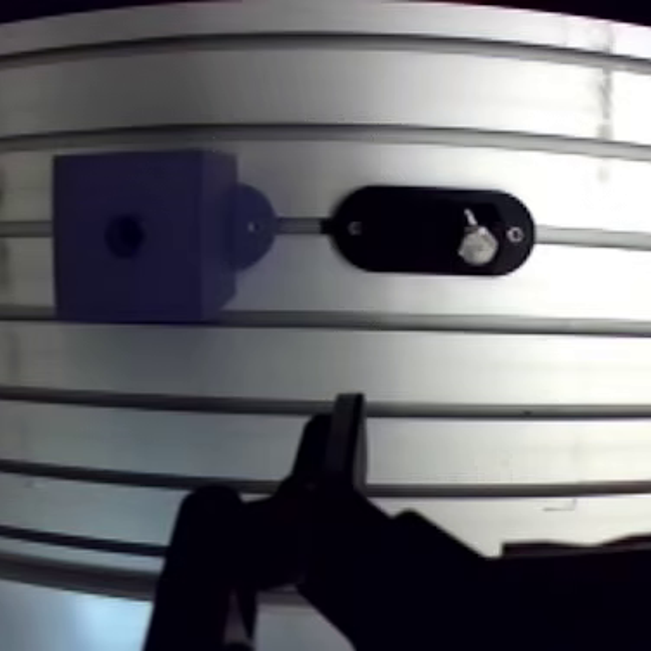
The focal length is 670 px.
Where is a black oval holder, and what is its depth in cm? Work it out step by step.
Position in the image: (431, 227)
Opposite edges: (426, 274), (430, 187)
Size in the image = sqrt((430 - 426)^2 + (274 - 187)^2) = 87 px
Actual size ≈ 4.5 cm
Depth = focal length * actual size / size in the image = 670 * 4.5 / 87 = 34.7 cm
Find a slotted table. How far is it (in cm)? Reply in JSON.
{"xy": [547, 364], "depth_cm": 36.7}
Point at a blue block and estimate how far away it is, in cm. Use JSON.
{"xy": [141, 234], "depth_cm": 27.3}
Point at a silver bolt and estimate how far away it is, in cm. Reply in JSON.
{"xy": [473, 244], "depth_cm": 29.7}
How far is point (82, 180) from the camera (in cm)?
26.4
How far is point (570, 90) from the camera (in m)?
0.34
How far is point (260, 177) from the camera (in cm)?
33.8
